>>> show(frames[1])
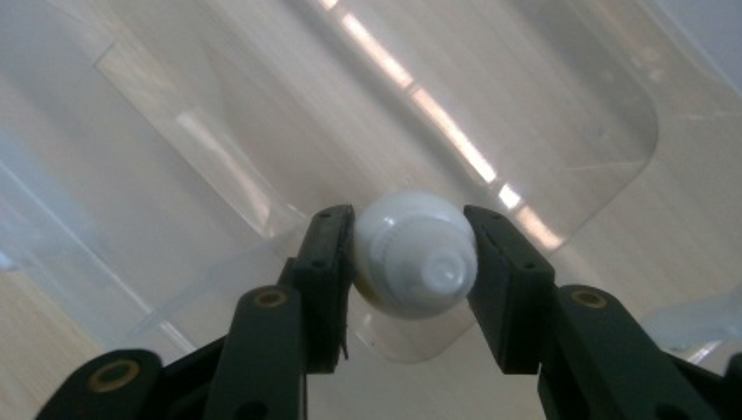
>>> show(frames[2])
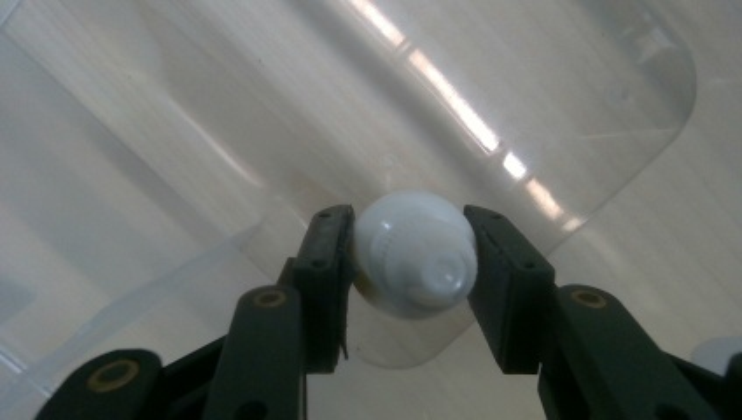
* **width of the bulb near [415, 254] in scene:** 1.1 inches
